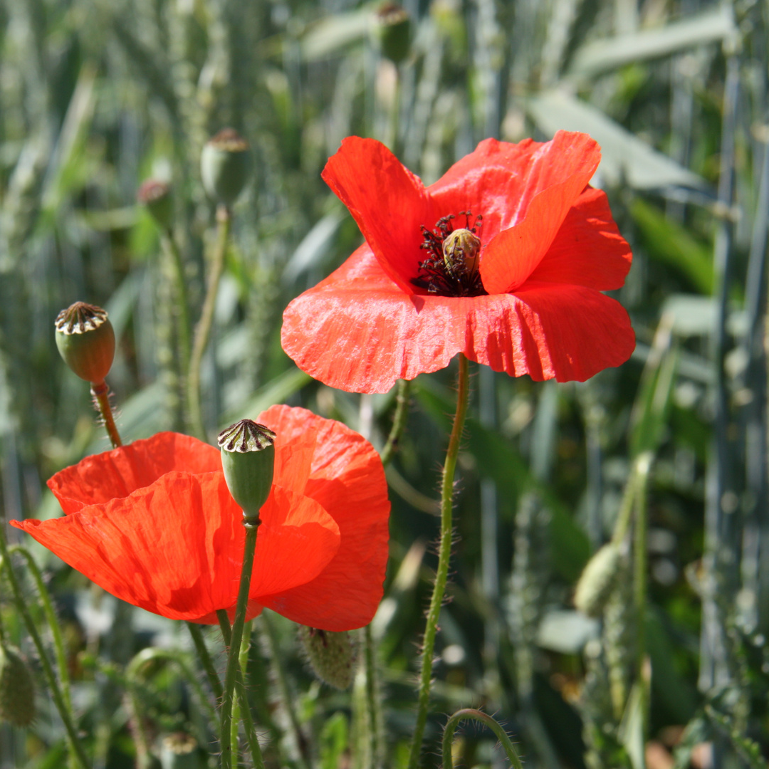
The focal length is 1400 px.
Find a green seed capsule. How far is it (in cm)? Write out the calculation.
Location: (248, 464)
Opposite edges: (243, 419), (253, 522)
Span in pixels = √((253 − 243)² + (522 − 419)²) = 103 px
Actual span ≈ 1.6 cm
Distance = focal length × actual span / span in pixels = 1400 × 1.6 / 103 = 21.7 cm
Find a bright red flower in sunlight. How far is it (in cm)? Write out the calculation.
Location: (199, 527)
Opposite edges: (16, 523), (386, 530)
Span in pixels = √((386 − 16)² + (530 − 523)²) = 370 px
Actual span ≈ 6.5 cm
Distance = focal length × actual span / span in pixels = 1400 × 6.5 / 370 = 24.6 cm
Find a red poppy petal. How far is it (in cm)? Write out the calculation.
Location: (188, 544)
Opposite edges: (15, 525), (336, 544)
Span in pixels = √((336 − 15)² + (544 − 525)²) = 322 px
Actual span ≈ 5.5 cm
Distance = focal length × actual span / span in pixels = 1400 × 5.5 / 322 = 23.9 cm
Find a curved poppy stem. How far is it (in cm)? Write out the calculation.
Location: (443, 567)
Opposite edges: (415, 768), (464, 356)
Span in pixels = √((464 − 415)² + (768 − 356)²) = 415 px
Actual span ≈ 7.5 cm
Distance = focal length × actual span / span in pixels = 1400 × 7.5 / 415 = 25.3 cm
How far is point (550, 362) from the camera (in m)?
0.24
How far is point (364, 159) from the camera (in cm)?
26.4
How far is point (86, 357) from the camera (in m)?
0.26
